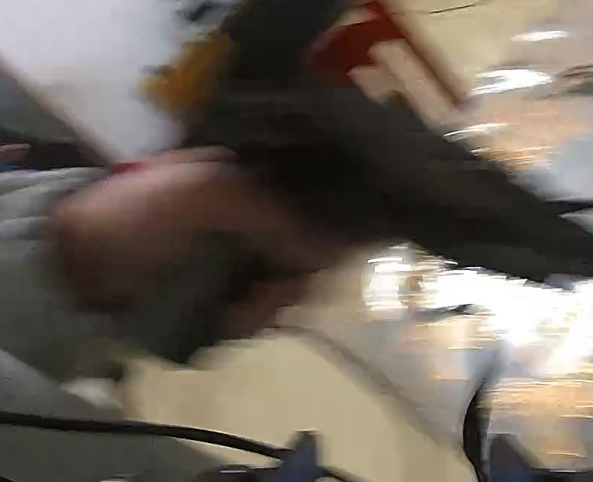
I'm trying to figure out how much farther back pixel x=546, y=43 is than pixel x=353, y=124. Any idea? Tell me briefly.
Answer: How much farther pixel x=546, y=43 is than pixel x=353, y=124 from the camera: 45.2 cm.
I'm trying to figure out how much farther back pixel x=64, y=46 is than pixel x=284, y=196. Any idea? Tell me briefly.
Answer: How much farther pixel x=64, y=46 is than pixel x=284, y=196 from the camera: 309.7 cm.
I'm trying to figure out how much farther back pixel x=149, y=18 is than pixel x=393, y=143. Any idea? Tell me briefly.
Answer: How much farther pixel x=149, y=18 is than pixel x=393, y=143 from the camera: 328.5 cm.
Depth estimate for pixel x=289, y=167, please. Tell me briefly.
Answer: Seen from the camera, pixel x=289, y=167 lies at a depth of 17.8 cm.
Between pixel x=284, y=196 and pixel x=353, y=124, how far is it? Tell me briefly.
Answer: The segment joining pixel x=353, y=124 and pixel x=284, y=196 has a length of 3.5 cm.
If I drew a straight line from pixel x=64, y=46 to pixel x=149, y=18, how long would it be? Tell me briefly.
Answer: The distance separating pixel x=64, y=46 and pixel x=149, y=18 is roughly 60.1 cm.
